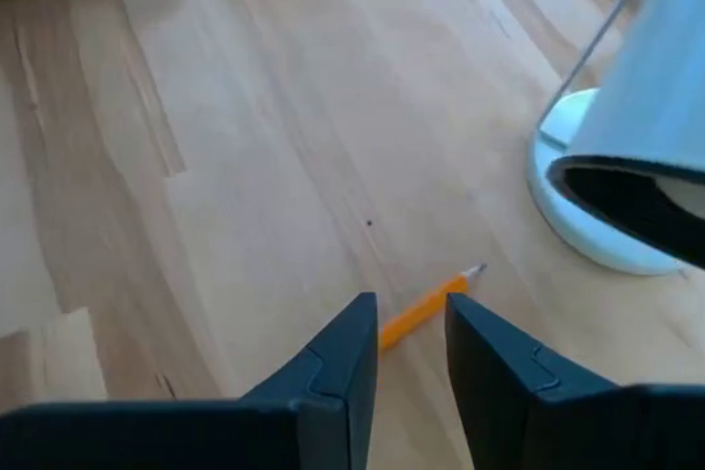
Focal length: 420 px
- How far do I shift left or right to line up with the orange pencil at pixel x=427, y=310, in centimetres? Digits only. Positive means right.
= 1.4
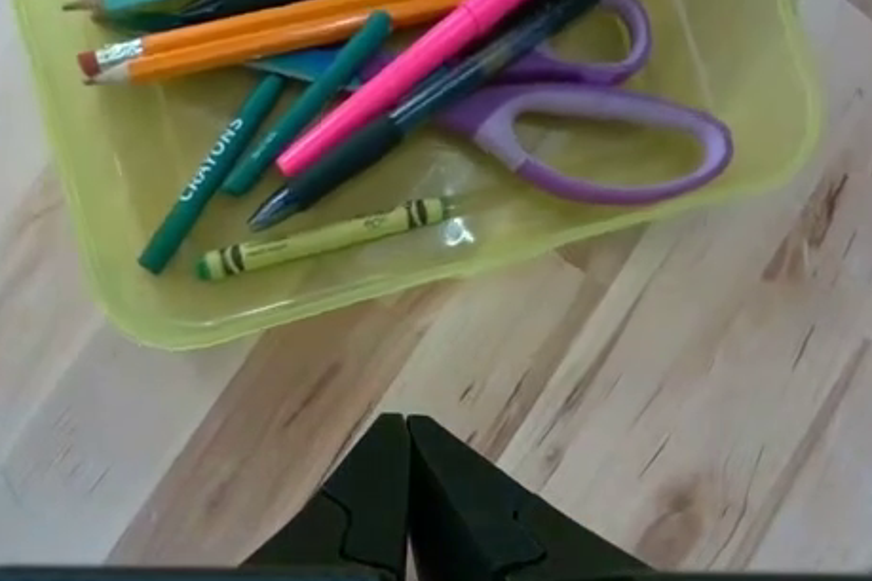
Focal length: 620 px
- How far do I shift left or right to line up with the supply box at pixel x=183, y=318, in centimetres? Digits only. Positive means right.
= -6.6
